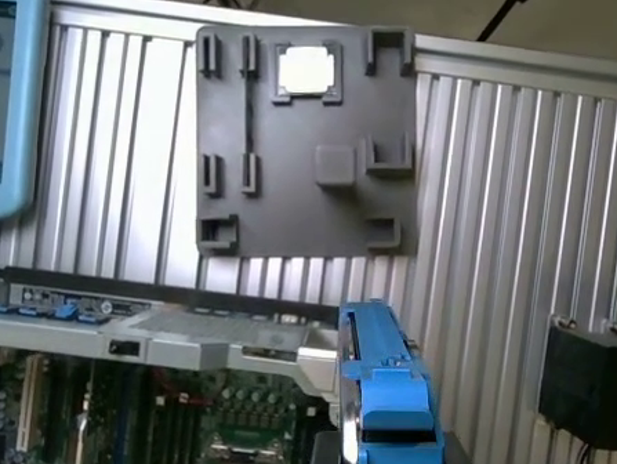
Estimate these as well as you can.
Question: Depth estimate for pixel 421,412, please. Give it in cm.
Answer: 11.5

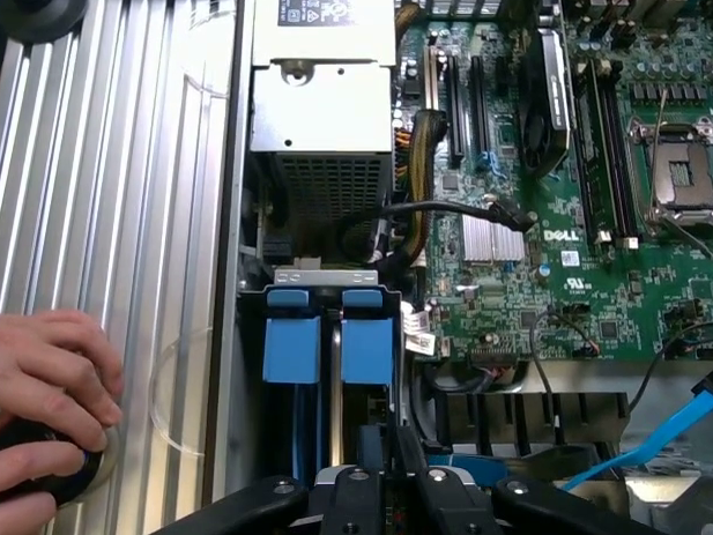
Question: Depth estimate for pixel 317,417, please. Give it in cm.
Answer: 19.9

